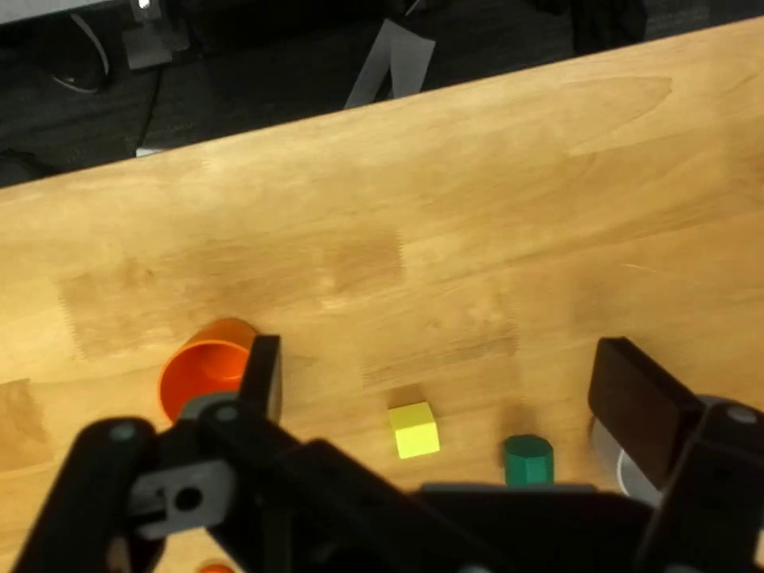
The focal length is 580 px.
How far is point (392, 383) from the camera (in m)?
0.491
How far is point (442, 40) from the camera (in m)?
1.136
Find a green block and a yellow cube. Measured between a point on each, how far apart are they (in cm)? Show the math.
Green block: pixel (528, 452), depth ≈ 48.3 cm
Yellow cube: pixel (411, 419), depth ≈ 48.0 cm
Gap in the image plane ≈ 10.1 cm
Depth gap = 48.3 − 48.0 = 0.3 cm
Straight-line distance = √(gap in the image plane² + depth gap²) = √(10.1² + 0.3²) = 10.1 cm
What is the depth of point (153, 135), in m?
1.143
